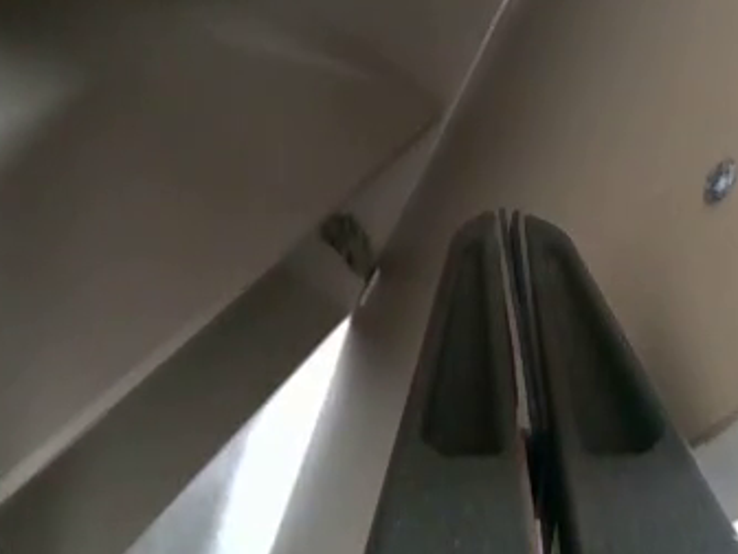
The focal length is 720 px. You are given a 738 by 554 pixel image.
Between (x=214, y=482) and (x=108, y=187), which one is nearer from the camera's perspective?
(x=108, y=187)

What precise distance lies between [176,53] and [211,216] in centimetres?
13.1

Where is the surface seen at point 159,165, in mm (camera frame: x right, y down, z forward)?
(-114, -61, 408)

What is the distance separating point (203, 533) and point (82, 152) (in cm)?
43.7

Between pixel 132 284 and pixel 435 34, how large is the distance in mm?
276

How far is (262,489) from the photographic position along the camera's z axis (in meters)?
0.74

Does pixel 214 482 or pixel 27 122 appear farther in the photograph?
pixel 214 482

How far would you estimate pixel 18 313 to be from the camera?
33.1 cm

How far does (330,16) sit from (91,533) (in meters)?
0.42

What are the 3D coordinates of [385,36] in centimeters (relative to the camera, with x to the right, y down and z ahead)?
(1.3, -17.5, 51.9)

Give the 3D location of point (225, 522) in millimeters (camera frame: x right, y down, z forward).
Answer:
(-138, 238, 715)

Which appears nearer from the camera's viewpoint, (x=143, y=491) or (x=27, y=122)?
(x=27, y=122)

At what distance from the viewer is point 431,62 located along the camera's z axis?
0.52m

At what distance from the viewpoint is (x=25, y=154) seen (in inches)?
14.98

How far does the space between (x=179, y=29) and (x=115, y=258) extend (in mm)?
191

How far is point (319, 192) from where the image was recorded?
0.44m

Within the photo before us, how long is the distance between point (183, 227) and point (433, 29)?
23.2cm

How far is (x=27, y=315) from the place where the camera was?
33.2cm

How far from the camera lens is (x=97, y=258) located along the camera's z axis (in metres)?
0.36

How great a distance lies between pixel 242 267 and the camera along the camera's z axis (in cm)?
38.7

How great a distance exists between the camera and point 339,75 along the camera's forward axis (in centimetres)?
51.1
